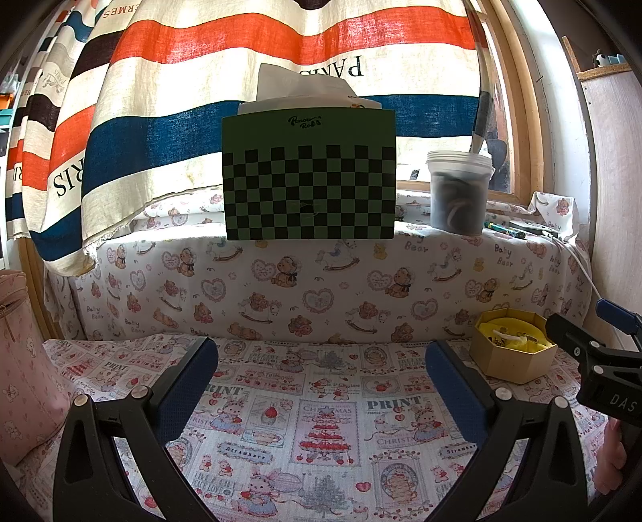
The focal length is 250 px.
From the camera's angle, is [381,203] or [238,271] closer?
[381,203]

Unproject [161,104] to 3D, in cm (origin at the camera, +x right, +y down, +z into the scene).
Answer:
(-18.5, -19.2, 19.8)

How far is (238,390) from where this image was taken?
8.28 inches

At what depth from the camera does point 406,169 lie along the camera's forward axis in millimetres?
319

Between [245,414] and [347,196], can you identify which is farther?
[347,196]

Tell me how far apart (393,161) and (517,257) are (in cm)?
21.1

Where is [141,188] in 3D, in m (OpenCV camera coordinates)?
(-0.191, -0.085, 0.203)

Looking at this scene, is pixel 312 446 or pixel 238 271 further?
pixel 238 271

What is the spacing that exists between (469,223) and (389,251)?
4.55 inches

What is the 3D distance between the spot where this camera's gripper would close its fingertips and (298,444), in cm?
10.9

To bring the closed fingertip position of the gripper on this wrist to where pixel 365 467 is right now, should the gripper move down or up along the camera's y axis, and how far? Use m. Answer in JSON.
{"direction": "down", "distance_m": 0.112}

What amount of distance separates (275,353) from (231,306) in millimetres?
78

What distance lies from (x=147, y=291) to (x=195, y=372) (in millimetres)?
291

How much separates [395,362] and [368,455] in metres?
0.13

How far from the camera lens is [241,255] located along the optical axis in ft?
0.88

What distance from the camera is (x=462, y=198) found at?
25.5 centimetres

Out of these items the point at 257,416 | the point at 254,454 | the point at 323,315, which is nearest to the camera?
the point at 254,454

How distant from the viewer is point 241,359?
0.26m

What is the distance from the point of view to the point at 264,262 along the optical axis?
0.27 m

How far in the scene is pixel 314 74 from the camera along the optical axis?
0.752ft

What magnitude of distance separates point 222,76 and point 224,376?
34.1 cm

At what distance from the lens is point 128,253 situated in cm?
27.6

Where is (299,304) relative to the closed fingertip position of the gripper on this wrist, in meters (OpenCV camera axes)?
(-0.023, 0.008, 0.155)

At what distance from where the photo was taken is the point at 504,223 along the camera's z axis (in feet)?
1.10

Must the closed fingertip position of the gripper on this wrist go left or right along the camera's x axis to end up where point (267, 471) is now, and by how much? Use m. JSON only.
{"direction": "left", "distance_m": 0.037}

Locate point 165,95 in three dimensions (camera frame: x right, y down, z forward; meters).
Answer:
(-0.183, -0.204, 0.195)

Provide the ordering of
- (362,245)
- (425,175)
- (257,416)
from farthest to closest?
1. (425,175)
2. (362,245)
3. (257,416)
